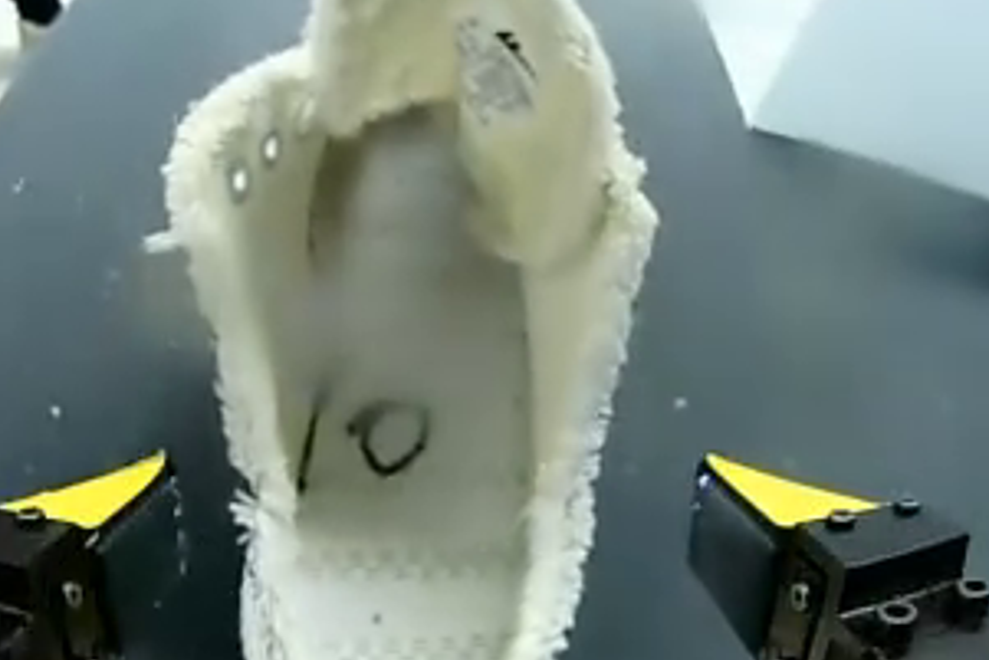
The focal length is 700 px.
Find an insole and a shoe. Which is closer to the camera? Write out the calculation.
Insole: at (415, 461), depth ≈ 18.5 cm
Shoe: at (415, 221), depth ≈ 24.9 cm
Compare the depths: 18.5 < 24.9
Closer: insole
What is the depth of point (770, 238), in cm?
28.7
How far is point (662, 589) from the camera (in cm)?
17.9
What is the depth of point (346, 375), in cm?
20.0
